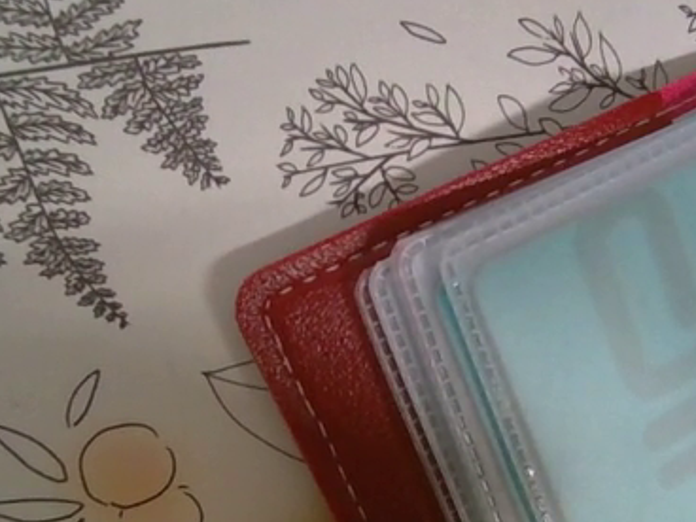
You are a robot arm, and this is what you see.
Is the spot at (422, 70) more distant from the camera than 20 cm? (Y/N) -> N.
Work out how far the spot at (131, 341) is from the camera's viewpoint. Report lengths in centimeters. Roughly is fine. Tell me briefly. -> The spot at (131, 341) sits 8 cm from the camera.
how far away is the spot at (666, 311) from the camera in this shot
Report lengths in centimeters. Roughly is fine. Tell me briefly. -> The distance from the camera to the spot at (666, 311) is 9 cm.
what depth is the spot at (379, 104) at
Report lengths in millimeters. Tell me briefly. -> The spot at (379, 104) is at a depth of 90 mm.
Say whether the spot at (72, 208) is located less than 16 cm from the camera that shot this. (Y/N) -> Y.
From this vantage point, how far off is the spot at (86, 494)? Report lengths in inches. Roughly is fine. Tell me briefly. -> The distance between the lens and the spot at (86, 494) is 3 in.
